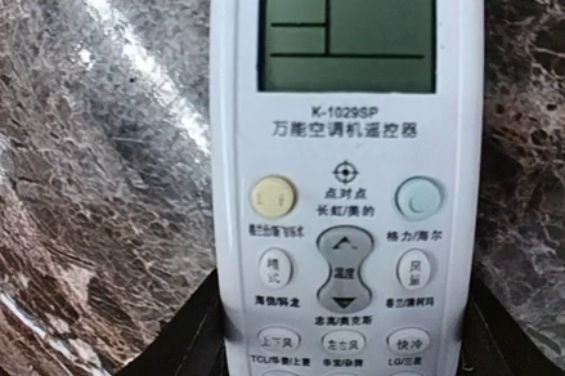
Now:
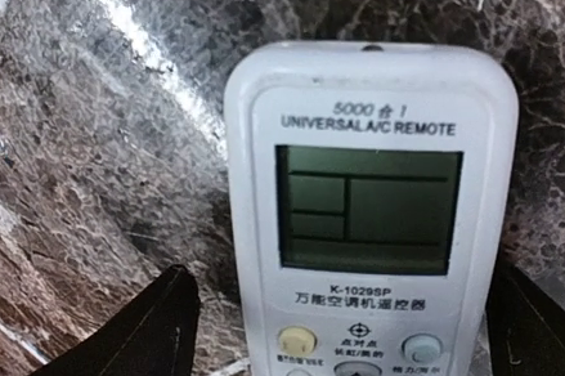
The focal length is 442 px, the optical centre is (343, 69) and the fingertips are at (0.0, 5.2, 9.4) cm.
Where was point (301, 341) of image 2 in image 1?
[278, 195]
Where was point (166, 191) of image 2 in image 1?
[154, 85]
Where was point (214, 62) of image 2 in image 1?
out of view
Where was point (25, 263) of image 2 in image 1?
[10, 194]
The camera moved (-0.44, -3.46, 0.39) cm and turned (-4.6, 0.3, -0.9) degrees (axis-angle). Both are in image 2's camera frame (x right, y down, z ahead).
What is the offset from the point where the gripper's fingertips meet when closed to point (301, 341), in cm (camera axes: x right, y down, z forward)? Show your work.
Same point in image 1: (278, 195)
Lens distortion: too large to triangulate
Estimated depth ≈ 7.7 cm
Right of the camera ≈ -0.8 cm
Down from the camera ≈ 5.5 cm
Offset = (right, down, depth) − fingertips = (-0.8, 5.5, 7.7) − (0.0, 5.2, 9.4) = (-0.8, 0.3, -1.7) cm
Would closing now pinch that exact spot? yes
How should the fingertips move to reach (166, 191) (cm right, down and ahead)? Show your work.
Same point in image 1: (154, 85)
Lens distortion: large, but it has little effect on this depth
With the camera's turn undone = (154, 85) rotated by (4.6, -0.3, 0.9) degrees = (151, 46)
Disparity in y = 46 − 191 = -145 px
Pixels from centre = 46 − 69 = -23 px
Depth = (focal length × move down − pixels from centre × move ahead) ÷ disparity = (442 × (-3.46) − (-23) × 0.39) ÷ (-145) = (-1529.32 − (-8.97)) ÷ (-145) = -1520.35 ÷ (-145) = 10.5 cm
Right of the camera ≈ -4.6 cm
Down from the camera ≈ 3.1 cm
Offset = (right, down, depth) − fingertips = (-4.6, 3.1, 10.5) − (0.0, 5.2, 9.4) = (-4.6, -2.1, 1.1) cm
Would closing now pinch that exact spot? no
